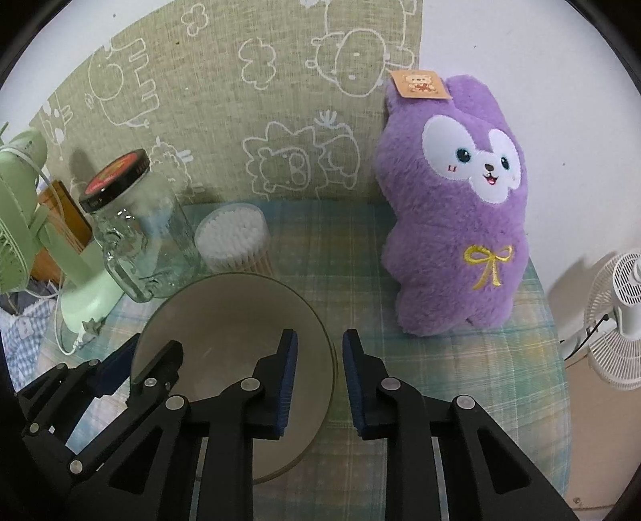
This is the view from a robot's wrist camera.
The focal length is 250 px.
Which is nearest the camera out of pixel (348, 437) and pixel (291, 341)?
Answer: Pixel (291, 341)
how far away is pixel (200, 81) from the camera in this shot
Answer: 16.6 centimetres
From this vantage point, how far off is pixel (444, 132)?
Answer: 13.1 centimetres
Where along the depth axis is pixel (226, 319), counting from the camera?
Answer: 15.7 centimetres
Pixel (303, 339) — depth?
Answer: 13.0 centimetres
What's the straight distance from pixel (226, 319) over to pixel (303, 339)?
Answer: 6.0 centimetres
